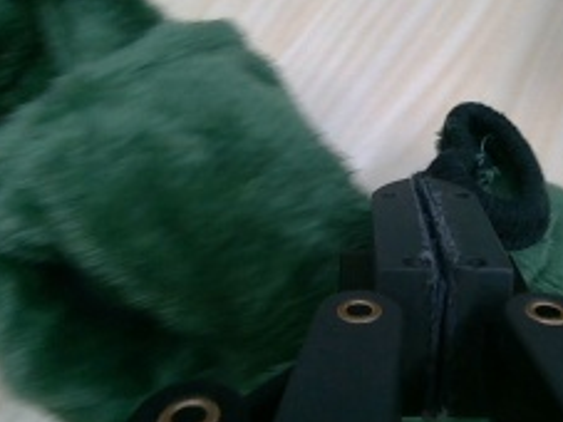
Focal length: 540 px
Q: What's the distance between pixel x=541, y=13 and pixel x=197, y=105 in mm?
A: 183 mm.
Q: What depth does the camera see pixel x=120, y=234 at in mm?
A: 124 mm.
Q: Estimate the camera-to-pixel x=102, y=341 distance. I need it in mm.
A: 144 mm.
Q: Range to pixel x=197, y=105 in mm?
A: 129 mm.
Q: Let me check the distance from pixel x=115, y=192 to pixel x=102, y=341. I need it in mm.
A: 43 mm.
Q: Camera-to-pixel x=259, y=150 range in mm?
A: 127 mm.
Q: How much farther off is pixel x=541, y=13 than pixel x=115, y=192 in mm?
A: 105 mm.
